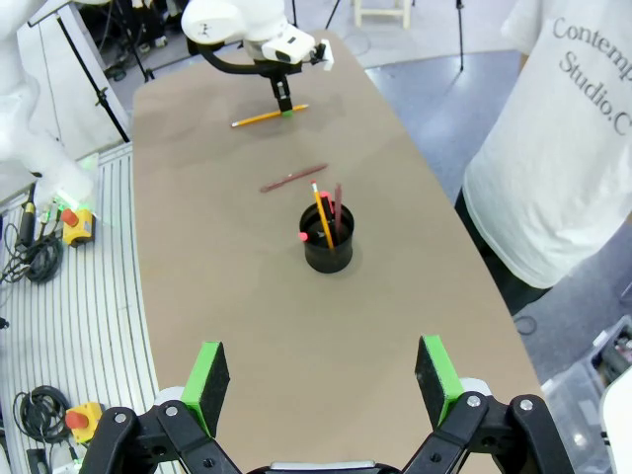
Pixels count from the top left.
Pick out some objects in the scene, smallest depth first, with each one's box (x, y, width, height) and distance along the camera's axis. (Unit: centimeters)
black pen holder: [299, 203, 56, 71]; 54.5 cm
black tripod: [57, 16, 73, 127]; 104.0 cm
clear plastic bin: [583, 315, 49, 80]; 114.5 cm
clear plastic bin: [542, 361, 70, 113]; 115.1 cm

